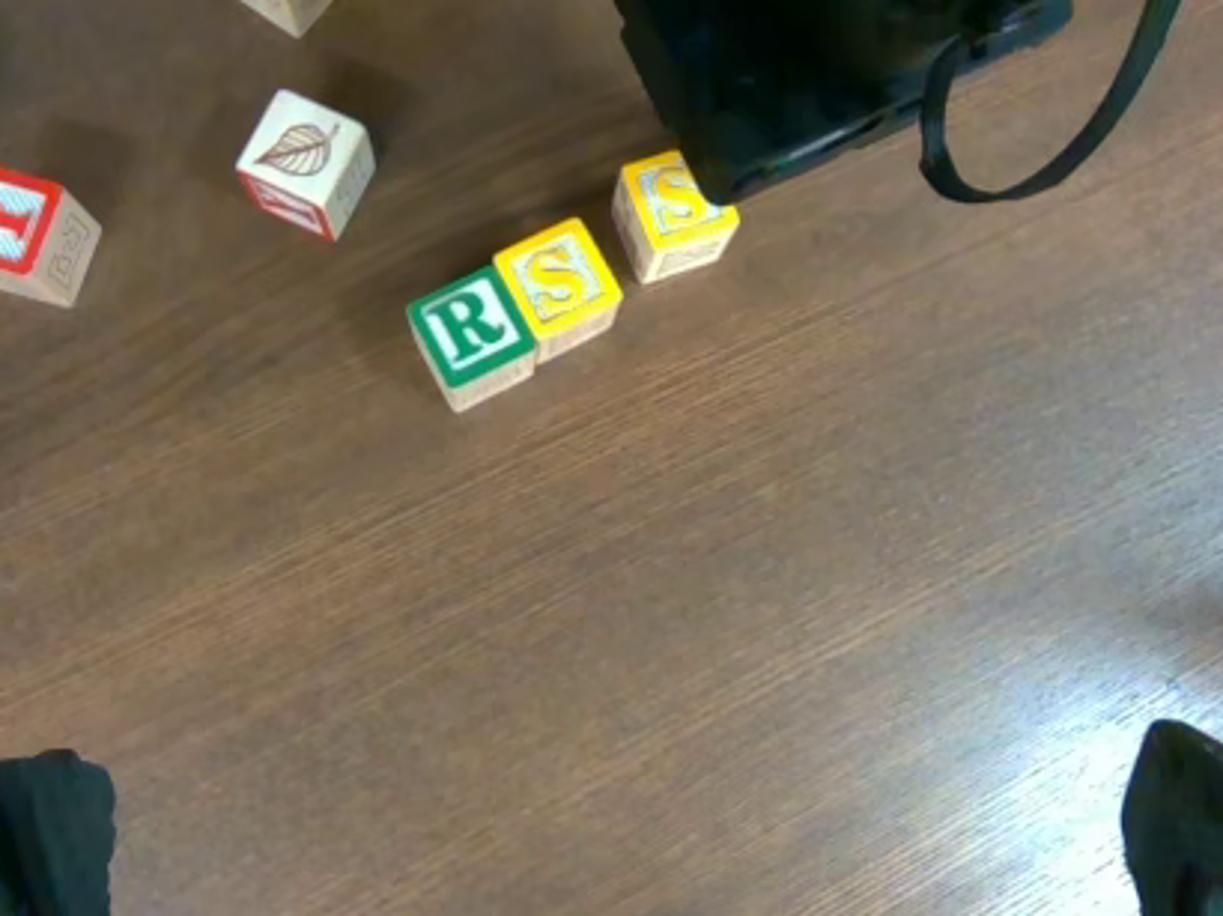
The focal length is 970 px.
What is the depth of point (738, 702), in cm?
31.0
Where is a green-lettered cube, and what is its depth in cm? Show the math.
Position in the image: (463, 320)
Opposite edges: (426, 363), (520, 316)
Size in the image = √((520 - 426)² + (363 - 316)²) = 105 px
True size ≈ 3.1 cm
Depth = focal length × true size / size in the image = 970 × 3.1 / 105 = 28.6 cm
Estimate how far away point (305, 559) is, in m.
0.306
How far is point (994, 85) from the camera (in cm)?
35.6
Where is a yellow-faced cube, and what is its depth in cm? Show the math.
Position in the image: (678, 231)
Opposite edges: (656, 155), (693, 266)
Size in the image = √((693 - 656)² + (266 - 155)²) = 117 px
True size ≈ 3.7 cm
Depth = focal length × true size / size in the image = 970 × 3.7 / 117 = 30.7 cm
